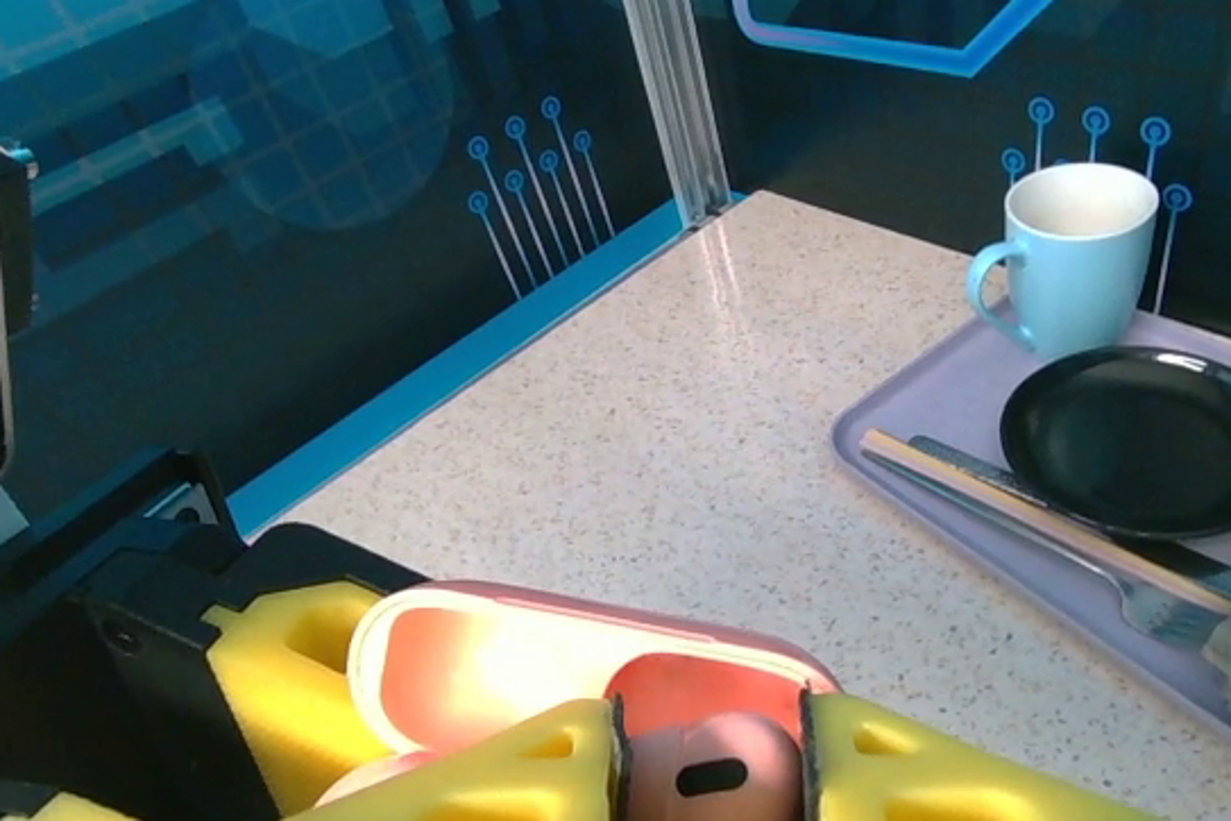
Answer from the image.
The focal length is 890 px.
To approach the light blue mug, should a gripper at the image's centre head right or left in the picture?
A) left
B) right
B) right
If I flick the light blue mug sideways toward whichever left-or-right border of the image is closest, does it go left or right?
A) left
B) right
B) right
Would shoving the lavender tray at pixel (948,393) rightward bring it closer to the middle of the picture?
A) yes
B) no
B) no
